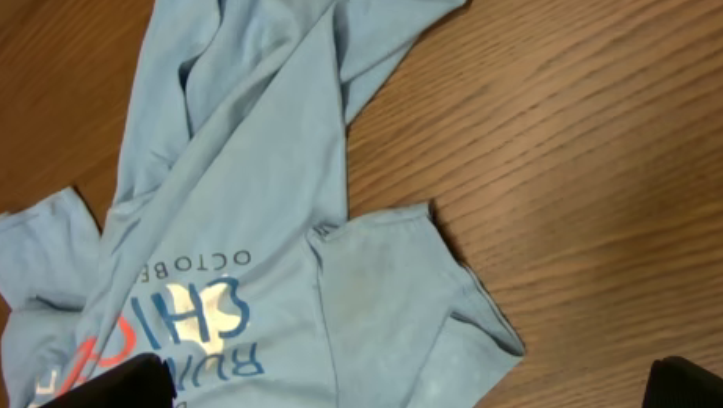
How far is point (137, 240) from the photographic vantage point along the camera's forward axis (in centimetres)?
47.0

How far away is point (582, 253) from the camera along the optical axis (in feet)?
1.029

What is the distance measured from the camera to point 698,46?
0.272 metres

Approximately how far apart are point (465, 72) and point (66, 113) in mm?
372

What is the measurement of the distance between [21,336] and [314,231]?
36.7cm

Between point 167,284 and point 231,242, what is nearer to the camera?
point 231,242

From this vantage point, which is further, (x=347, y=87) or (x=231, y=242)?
(x=231, y=242)

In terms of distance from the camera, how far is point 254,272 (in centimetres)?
42.2

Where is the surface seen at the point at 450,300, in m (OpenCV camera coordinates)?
(0.063, 0.068, 0.355)

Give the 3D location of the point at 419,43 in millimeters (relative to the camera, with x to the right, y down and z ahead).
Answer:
(40, -109, 342)

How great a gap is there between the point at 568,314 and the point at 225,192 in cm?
27.7

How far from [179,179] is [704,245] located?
388 mm

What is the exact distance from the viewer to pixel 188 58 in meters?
0.407

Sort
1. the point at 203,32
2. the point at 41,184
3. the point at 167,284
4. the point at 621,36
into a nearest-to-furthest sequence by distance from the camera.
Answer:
the point at 621,36, the point at 203,32, the point at 167,284, the point at 41,184

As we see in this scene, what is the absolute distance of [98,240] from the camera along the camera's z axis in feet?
1.614

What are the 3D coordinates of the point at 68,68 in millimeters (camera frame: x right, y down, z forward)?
(-263, -123, 479)

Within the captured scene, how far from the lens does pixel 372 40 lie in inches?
13.65

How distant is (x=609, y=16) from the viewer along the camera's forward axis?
290mm

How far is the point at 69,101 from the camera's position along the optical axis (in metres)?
0.484

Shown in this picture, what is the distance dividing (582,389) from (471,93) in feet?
0.686

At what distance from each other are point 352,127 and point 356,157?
0.071 feet

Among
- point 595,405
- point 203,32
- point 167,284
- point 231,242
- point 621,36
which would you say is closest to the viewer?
point 621,36

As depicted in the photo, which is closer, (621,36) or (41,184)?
(621,36)
